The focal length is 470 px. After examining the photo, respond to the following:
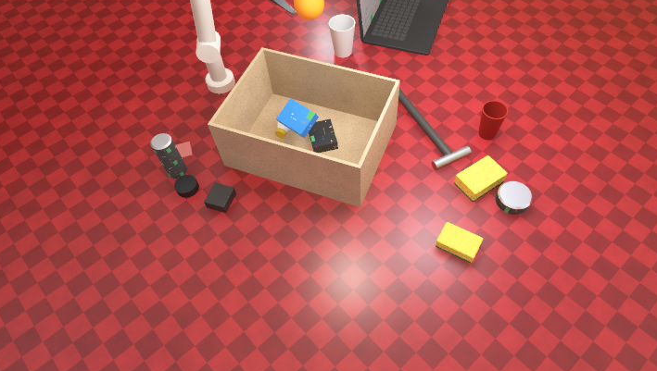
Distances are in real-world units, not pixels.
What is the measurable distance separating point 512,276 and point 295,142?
2.213 ft

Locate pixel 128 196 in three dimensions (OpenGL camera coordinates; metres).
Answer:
(-0.533, -0.030, -1.268)

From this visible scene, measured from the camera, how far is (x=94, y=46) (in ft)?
5.34

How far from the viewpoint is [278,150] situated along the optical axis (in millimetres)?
1137

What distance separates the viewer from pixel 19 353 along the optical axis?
1.05 metres

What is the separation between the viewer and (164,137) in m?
1.20

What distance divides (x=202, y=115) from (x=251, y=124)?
16.4cm

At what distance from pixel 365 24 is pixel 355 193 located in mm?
668

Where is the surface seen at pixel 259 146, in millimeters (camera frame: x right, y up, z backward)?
(-167, 95, -1156)

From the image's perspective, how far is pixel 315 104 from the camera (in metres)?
1.41

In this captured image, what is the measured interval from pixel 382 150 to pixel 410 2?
2.255 feet

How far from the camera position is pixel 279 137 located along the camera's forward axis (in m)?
1.33

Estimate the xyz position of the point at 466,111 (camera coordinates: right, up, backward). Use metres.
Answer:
(0.405, 0.217, -1.367)

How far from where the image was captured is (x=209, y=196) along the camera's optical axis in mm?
1214

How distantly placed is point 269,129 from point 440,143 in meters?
0.49

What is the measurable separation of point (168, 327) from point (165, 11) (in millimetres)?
1176

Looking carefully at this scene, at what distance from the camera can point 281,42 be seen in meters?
1.59

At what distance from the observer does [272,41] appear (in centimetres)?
159.4
